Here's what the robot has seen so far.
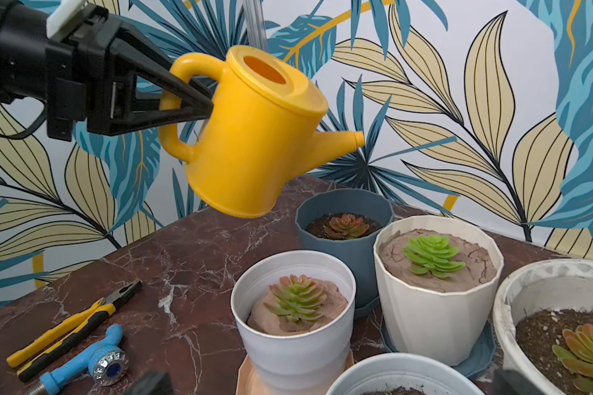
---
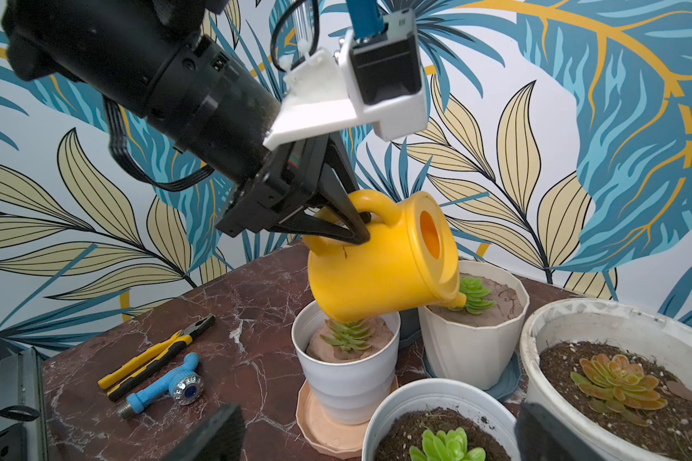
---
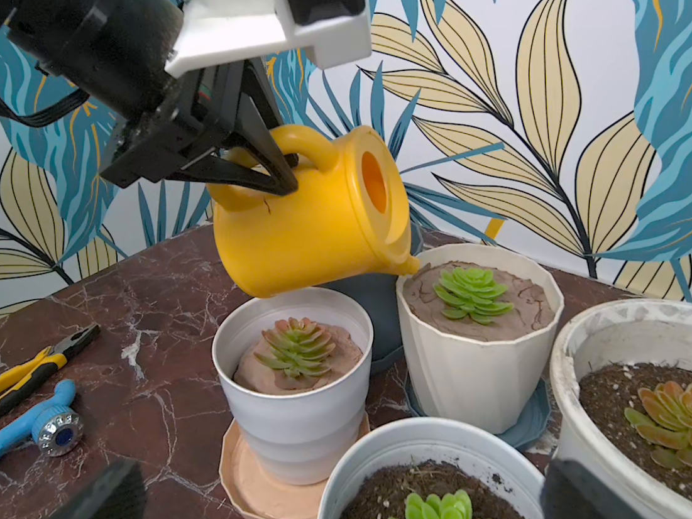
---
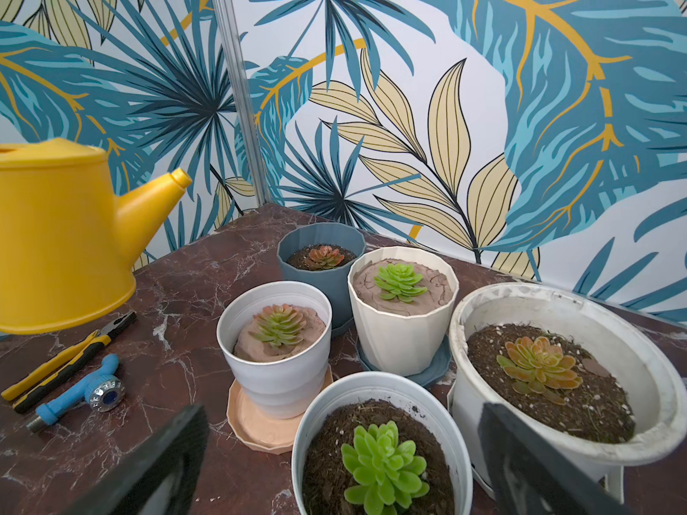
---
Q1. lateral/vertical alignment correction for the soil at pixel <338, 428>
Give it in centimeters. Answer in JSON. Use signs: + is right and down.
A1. {"right_cm": -0.4, "down_cm": 16.0}

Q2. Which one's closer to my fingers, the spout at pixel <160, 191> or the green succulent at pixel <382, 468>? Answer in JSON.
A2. {"value": "green succulent"}

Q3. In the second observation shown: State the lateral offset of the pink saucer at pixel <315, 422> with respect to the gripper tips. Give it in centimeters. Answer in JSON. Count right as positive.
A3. {"right_cm": -8.1}

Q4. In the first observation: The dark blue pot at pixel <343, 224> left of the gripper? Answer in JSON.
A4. {"value": false}

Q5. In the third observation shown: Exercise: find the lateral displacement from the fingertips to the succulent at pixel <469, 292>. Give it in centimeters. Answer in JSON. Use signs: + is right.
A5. {"right_cm": 10.8}

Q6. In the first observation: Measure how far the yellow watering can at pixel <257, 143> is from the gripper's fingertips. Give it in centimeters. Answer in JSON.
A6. {"value_cm": 21.6}

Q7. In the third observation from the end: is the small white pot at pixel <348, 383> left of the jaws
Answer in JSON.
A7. {"value": true}

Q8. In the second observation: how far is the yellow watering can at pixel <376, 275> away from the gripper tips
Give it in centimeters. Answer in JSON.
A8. {"value_cm": 15.0}

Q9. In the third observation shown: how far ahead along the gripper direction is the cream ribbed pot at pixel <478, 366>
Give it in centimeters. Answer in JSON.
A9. {"value_cm": 18.5}

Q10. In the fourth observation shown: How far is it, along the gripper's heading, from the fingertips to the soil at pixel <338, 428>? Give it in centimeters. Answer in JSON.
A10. {"value_cm": 10.5}

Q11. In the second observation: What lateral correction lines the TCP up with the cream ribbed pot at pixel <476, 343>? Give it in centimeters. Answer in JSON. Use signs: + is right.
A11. {"right_cm": 10.7}

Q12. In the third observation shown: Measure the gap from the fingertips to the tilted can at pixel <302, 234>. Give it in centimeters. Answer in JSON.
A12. {"value_cm": 19.4}

